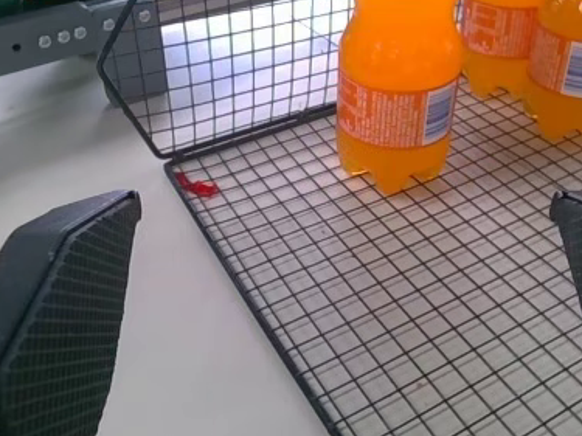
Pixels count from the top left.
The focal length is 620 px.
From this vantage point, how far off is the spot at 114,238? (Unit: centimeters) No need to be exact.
9 centimeters
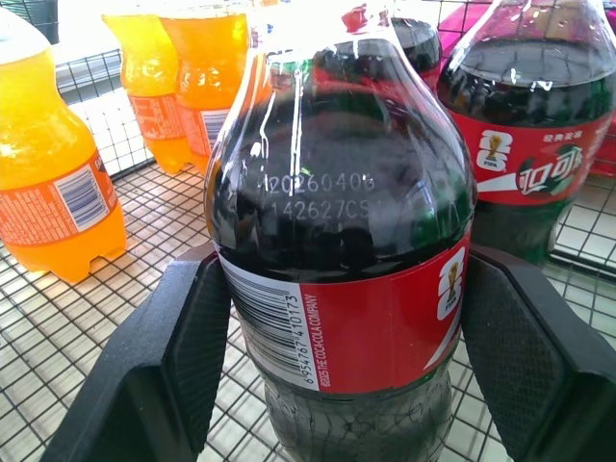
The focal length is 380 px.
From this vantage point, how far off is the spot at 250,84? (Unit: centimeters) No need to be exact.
8 centimeters
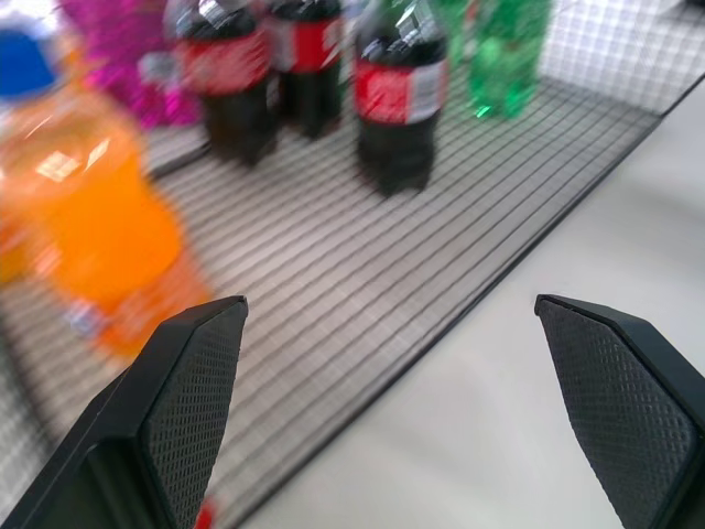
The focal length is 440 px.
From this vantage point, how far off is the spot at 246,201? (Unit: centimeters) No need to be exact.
32 centimeters
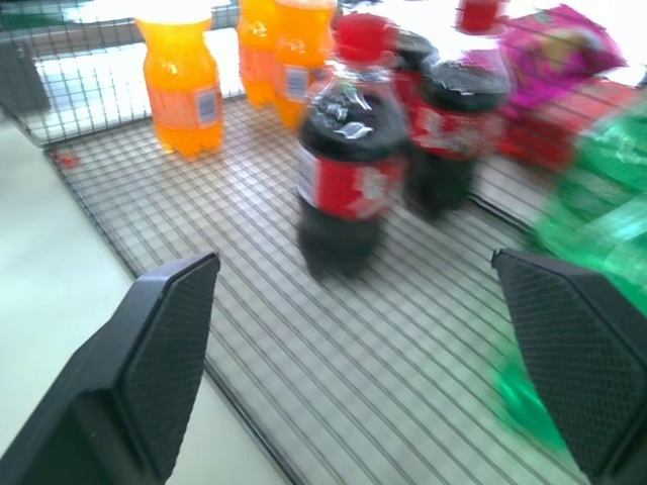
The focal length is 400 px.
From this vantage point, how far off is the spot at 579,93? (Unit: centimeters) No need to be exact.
41 centimeters
